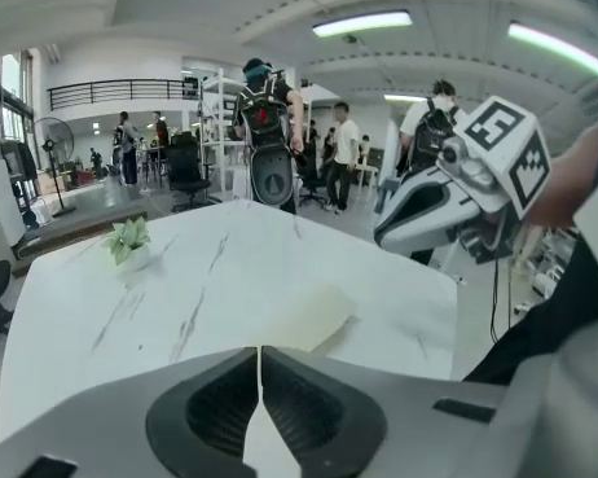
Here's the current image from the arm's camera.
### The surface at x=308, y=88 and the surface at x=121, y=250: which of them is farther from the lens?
surface at x=308, y=88

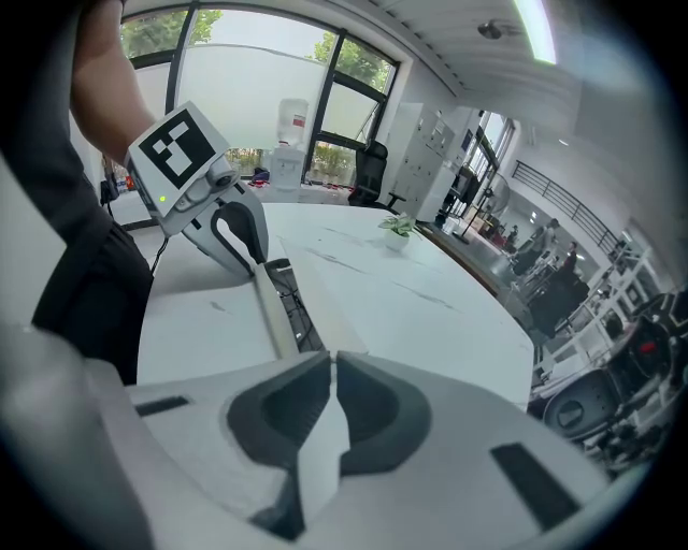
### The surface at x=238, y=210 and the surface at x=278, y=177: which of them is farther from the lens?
surface at x=278, y=177

